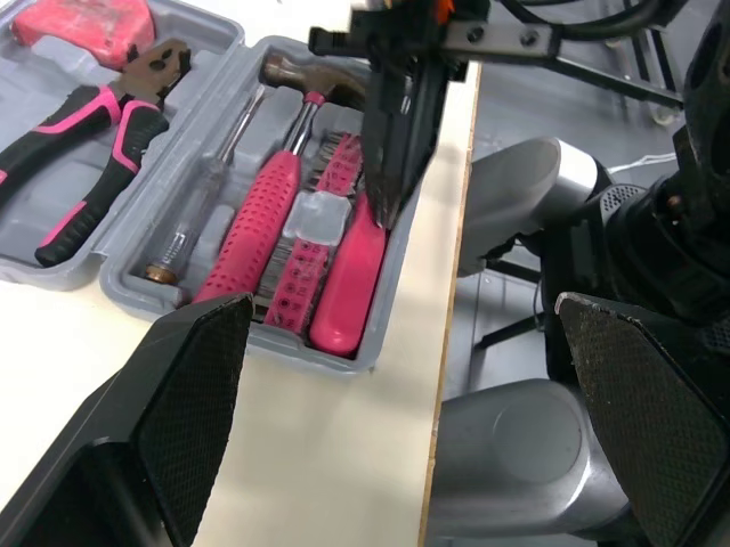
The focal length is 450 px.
Question: I'm trying to tell which is farther from the camera, point [219, 369] or point [225, 186].
Answer: Point [225, 186]

Question: How far does the hammer at pixel [265, 205] lie from the point of view of this shot in cm?
Answer: About 21.5 cm

Question: Determine whether point [21, 301] or point [595, 521] is closer to the camera.
Answer: Point [21, 301]

Question: If I'm looking through this camera, how far away is point [116, 158] in cm?
Answer: About 21.2 cm

Question: Which sits closer to the camera, point [589, 402] or point [288, 24], in this frame?
Answer: Point [589, 402]

